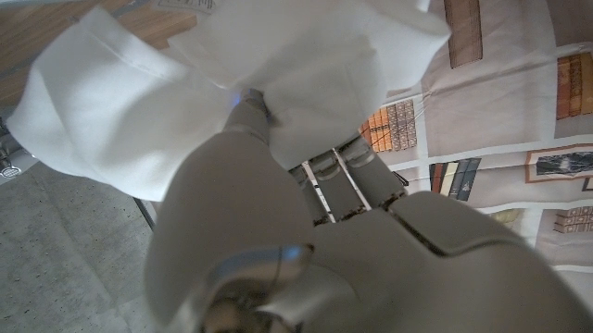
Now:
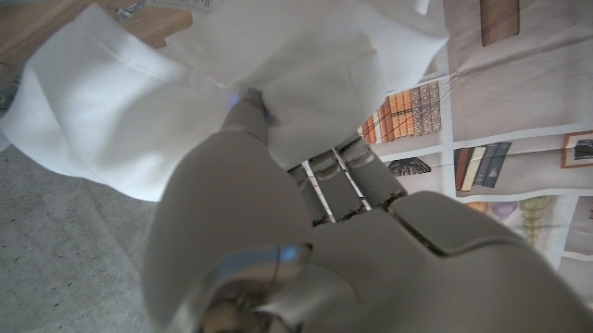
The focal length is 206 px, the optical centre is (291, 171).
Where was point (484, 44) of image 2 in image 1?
[452, 67]
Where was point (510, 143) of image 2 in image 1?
[479, 159]
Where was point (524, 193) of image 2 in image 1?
[495, 206]
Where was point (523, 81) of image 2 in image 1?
[488, 102]
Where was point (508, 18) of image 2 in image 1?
[472, 44]
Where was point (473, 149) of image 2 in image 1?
[446, 164]
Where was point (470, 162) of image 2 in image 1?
[444, 176]
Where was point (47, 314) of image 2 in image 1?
out of view
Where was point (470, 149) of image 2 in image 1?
[444, 164]
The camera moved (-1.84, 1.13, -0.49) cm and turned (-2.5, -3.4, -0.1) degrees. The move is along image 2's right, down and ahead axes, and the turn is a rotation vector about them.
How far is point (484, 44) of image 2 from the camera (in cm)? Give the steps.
In image 1: (452, 67)
Lens distortion: small, but non-square pixels can throw off triangulation
Depth by eye ≈ 40.4 cm
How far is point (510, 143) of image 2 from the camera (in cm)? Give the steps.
In image 1: (479, 159)
Lens distortion: small
With the camera's turn undone = (479, 159) rotated by (2.5, 3.4, 0.1) degrees = (504, 149)
Parallax in x = 504 - 510 = -6 px, too small to triangulate
Depth by eye ≈ 44.6 cm
